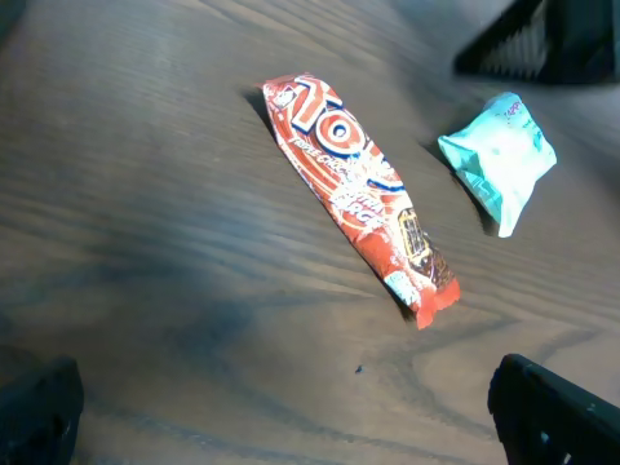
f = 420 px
**Question:** For this image, is the point at x=317, y=72 less than 70 centimeters away from the camera?
(A) No (B) Yes
**Answer:** (B) Yes

**Question:** How far away does the point at x=268, y=311 sit from the point where this was shot?
(A) 35.7 centimeters (B) 20.5 centimeters (C) 62.1 centimeters (D) 108.0 centimeters
**Answer:** (B) 20.5 centimeters

**Question:** The point at x=268, y=341 closer than 30 centimeters to the lens?
(A) Yes (B) No
**Answer:** (A) Yes

**Question:** Between the point at x=317, y=72 and the point at x=268, y=311, how far is it?
(A) 8.2 centimeters (B) 17.4 centimeters
**Answer:** (B) 17.4 centimeters

